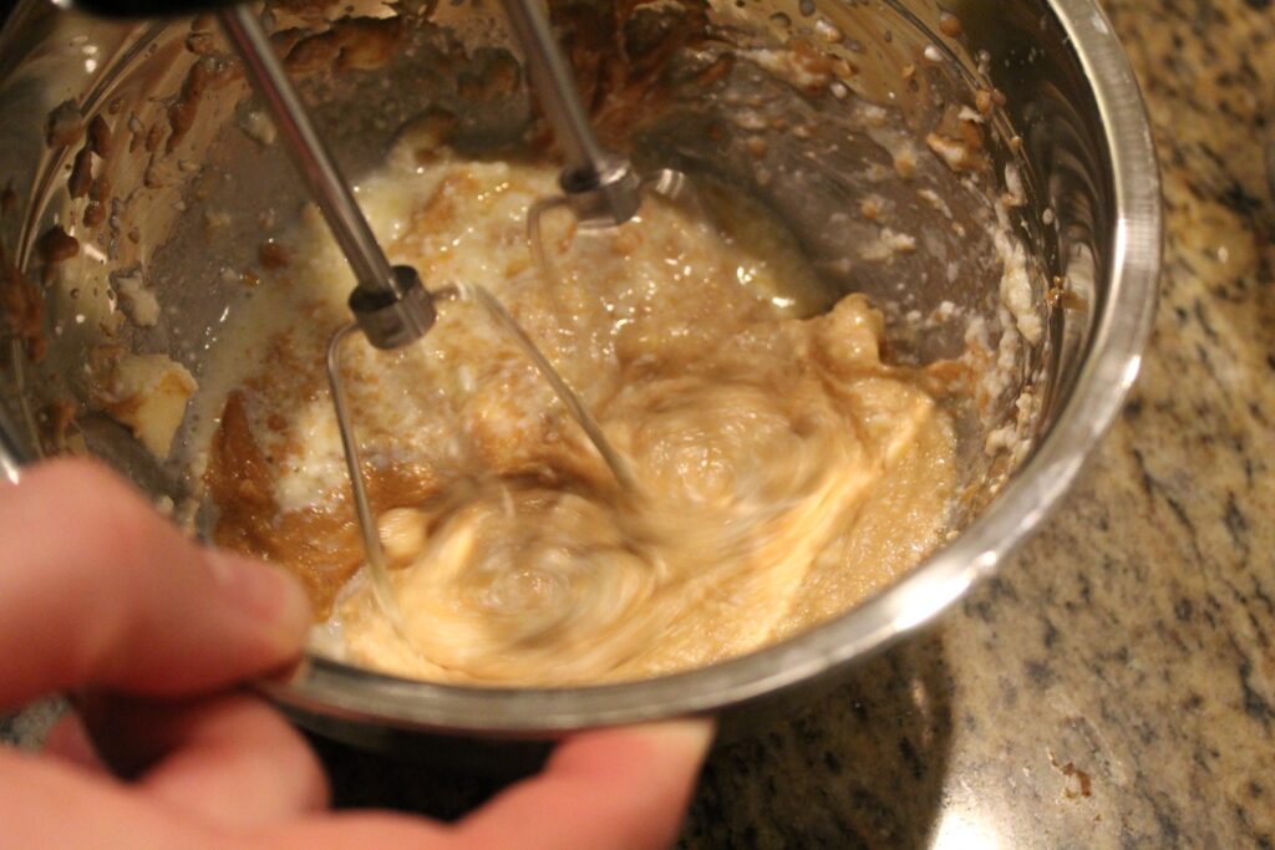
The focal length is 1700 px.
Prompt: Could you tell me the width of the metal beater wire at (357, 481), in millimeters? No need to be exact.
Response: 3 mm

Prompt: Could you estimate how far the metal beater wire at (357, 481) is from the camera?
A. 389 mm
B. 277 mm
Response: A

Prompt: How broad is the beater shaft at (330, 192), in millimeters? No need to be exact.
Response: 7 mm

